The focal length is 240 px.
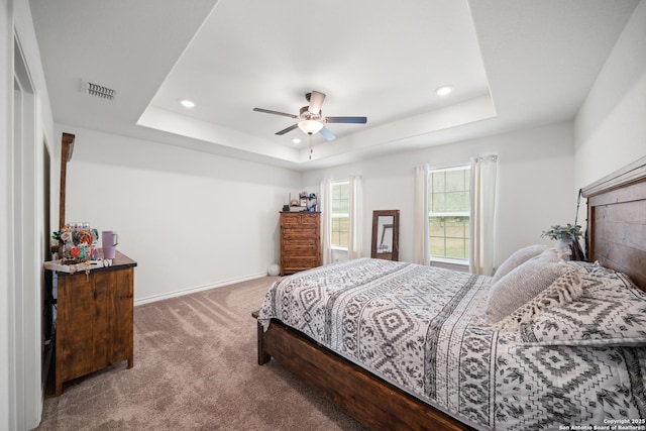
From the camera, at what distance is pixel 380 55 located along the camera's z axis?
2.02 m

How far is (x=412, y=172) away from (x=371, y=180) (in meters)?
0.76

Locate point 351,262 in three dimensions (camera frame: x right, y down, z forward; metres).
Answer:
(0.32, 0.52, 2.61)

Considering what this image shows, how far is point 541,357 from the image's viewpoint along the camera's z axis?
3.06ft

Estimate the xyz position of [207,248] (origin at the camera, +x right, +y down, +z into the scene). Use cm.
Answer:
(-197, 57, 404)

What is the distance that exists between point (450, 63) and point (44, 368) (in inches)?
163

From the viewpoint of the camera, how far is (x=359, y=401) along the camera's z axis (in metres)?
1.35

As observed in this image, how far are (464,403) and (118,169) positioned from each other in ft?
14.0

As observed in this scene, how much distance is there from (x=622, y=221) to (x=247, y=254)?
4609mm

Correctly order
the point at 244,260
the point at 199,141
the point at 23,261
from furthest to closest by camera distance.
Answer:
the point at 244,260
the point at 199,141
the point at 23,261

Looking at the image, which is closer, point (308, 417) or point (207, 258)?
point (308, 417)

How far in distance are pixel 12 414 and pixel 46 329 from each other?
135cm

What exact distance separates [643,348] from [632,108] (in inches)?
53.2

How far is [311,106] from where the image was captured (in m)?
2.61

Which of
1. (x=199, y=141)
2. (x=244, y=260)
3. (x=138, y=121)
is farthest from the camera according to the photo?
(x=244, y=260)

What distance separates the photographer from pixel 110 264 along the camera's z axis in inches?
72.9

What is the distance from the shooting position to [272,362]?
2.02 metres

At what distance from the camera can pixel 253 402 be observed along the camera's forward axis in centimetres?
159

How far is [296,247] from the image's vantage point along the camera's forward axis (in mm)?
4781

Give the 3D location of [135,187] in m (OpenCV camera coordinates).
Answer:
(-2.63, -0.40, 3.34)

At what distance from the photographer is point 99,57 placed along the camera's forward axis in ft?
5.61

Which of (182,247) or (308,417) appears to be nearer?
(308,417)

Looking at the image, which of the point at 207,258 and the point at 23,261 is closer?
the point at 23,261
